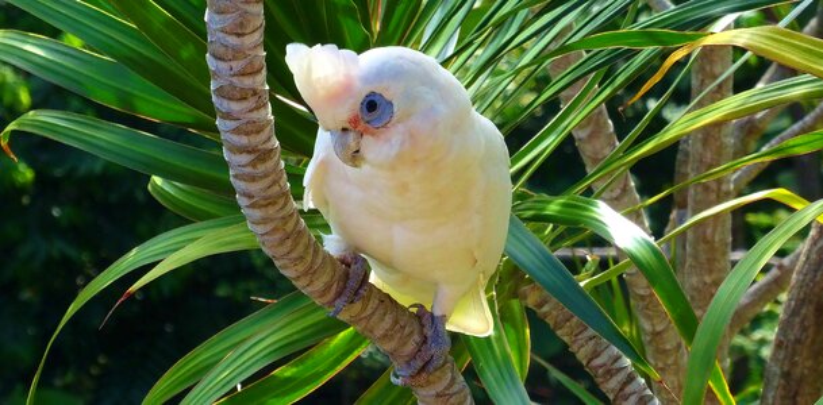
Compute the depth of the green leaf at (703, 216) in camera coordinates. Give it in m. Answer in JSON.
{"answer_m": 1.423}
